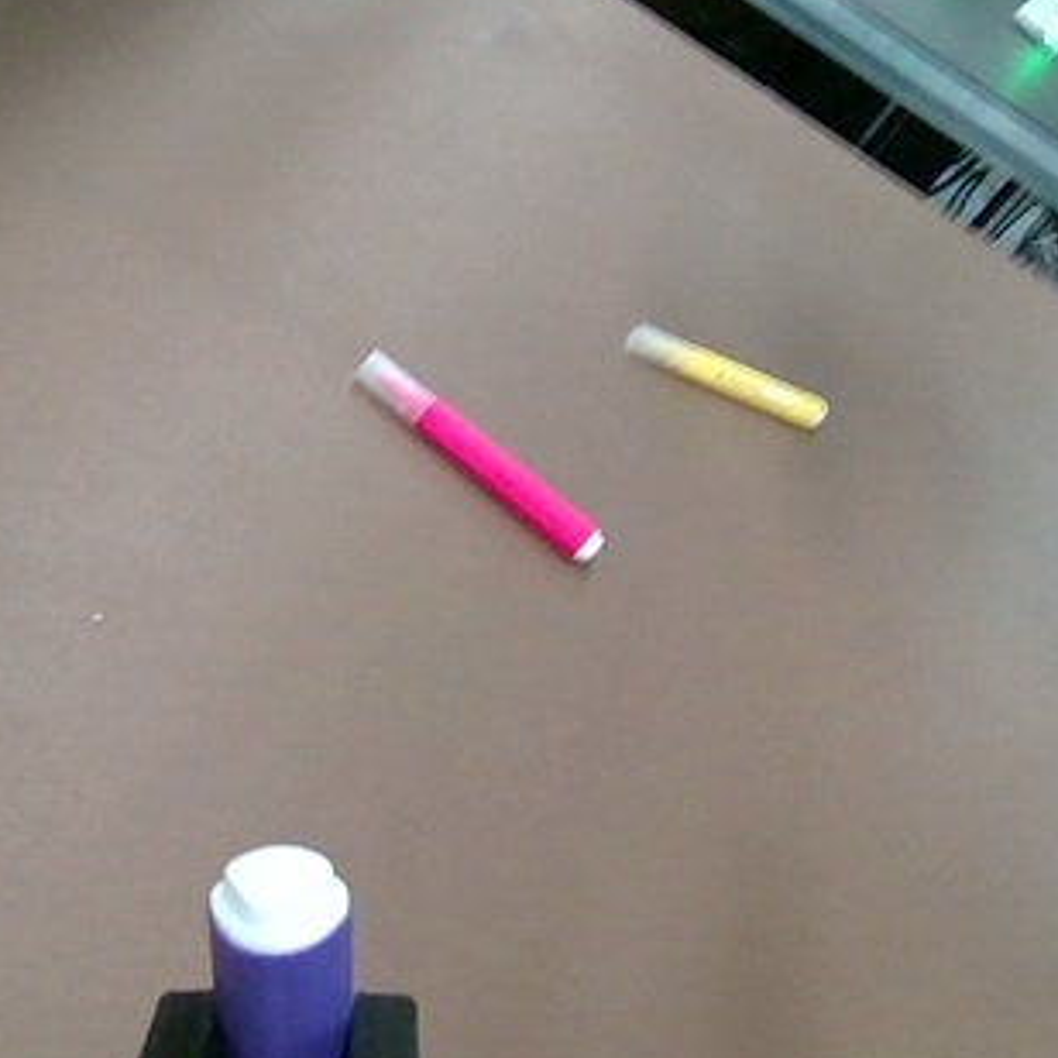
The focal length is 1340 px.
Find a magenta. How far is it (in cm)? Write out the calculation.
Position in the image: (475, 455)
Edge pixels: (365, 358), (597, 553)
Size in pixels = √((597 − 365)² + (553 − 358)²) = 303 px
Real size ≈ 13.0 cm
Distance from the camera = focal length × real size / size in pixels = 1340 × 13.0 / 303 = 57.5 cm
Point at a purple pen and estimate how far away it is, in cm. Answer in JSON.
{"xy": [279, 1052], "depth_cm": 14.4}
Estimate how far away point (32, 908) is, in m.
0.35
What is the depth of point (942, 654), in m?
0.65
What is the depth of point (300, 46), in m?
0.77
